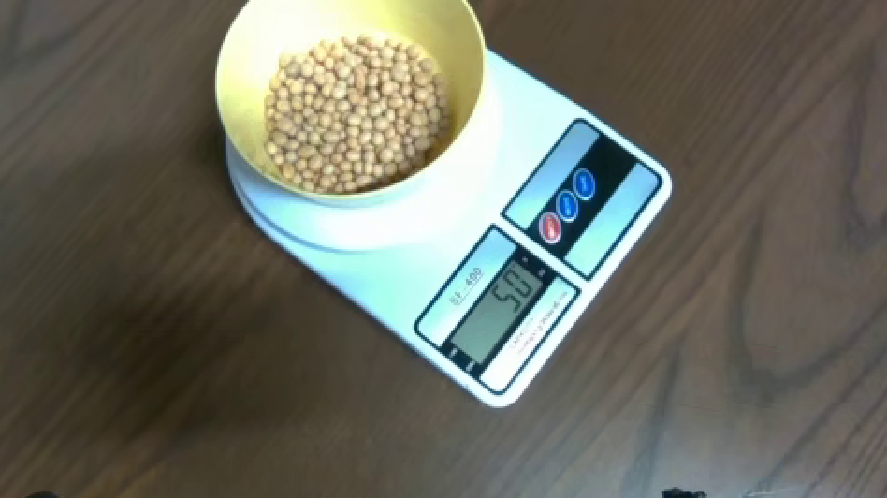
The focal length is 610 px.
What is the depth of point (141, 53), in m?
0.376
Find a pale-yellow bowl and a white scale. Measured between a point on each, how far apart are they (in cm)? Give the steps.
Pale-yellow bowl: pixel (296, 14), depth ≈ 29.0 cm
White scale: pixel (474, 263), depth ≈ 30.3 cm
Offset in the image plane ≈ 14.7 cm
Depth offset = 30.3 - 29.0 = 1.3 cm
Distance = √(offset in the image plane² + depth offset²) = √(14.7² + 1.3²) = 14.8 cm
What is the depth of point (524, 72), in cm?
31.9
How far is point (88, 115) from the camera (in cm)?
37.1
